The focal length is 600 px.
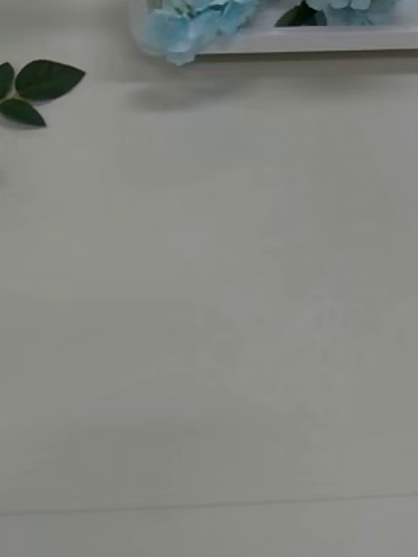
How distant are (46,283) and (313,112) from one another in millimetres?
321

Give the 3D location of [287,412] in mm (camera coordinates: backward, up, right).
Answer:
(-442, -101, 59)

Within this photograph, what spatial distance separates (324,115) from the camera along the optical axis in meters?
0.62

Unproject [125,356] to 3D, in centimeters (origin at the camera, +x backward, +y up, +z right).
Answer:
(-47.6, -6.2, -6.6)

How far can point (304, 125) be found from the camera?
2.021 ft

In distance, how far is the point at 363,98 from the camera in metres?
0.64

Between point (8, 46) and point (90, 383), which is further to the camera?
point (8, 46)

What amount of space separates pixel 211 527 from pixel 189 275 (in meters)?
0.21

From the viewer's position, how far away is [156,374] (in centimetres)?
46.5

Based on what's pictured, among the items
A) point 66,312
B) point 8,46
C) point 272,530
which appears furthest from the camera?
point 8,46

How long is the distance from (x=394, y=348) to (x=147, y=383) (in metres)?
0.20

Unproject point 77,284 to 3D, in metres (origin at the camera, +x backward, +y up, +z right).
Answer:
(-0.517, -0.006, -0.112)

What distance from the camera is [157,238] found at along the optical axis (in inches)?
21.33

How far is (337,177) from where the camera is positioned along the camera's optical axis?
57.3cm

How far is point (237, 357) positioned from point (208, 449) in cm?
7.8

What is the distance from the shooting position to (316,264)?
51.8cm

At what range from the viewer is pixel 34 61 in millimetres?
672

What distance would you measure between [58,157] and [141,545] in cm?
37.9

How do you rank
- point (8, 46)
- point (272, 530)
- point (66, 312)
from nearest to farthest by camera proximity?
point (272, 530)
point (66, 312)
point (8, 46)

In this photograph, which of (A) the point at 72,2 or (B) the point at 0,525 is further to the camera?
(A) the point at 72,2

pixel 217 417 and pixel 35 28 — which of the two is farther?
pixel 35 28

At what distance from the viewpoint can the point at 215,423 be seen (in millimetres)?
440

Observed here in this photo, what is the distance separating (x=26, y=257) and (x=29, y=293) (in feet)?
0.13
